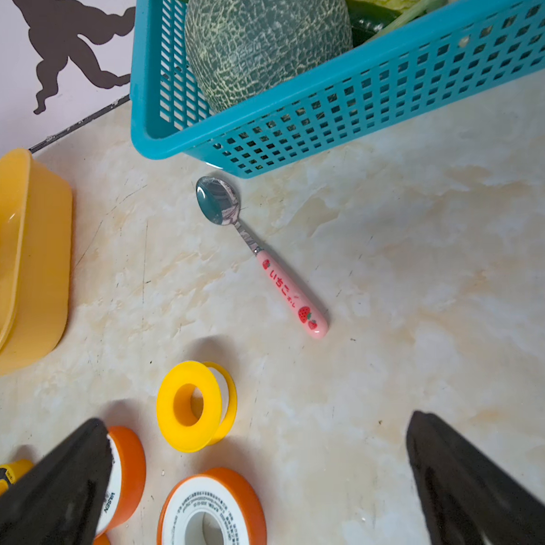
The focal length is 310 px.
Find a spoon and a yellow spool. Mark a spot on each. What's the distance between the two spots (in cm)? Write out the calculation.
Spoon: at (216, 197), depth ≈ 28.6 cm
Yellow spool: at (191, 431), depth ≈ 22.8 cm
Gap in the image plane ≈ 16.8 cm
Depth gap = 28.6 − 22.8 = 5.8 cm
Total distance = √(gap in the image plane² + depth gap²) = √(16.8² + 5.8²) = 17.8 cm
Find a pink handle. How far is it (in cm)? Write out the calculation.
Location: (306, 310)
Edges: (263, 250), (323, 335)
Size in pixels = √((323 − 263)² + (335 − 250)²) = 104 px
Actual size ≈ 8.2 cm
Distance from the camera = focal length × actual size / size in pixels = 310 × 8.2 / 104 = 24.4 cm
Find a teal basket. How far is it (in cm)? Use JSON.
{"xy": [515, 28], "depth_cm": 17.2}
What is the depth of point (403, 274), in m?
0.22
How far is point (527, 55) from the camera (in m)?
0.20
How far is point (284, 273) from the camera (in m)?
0.25
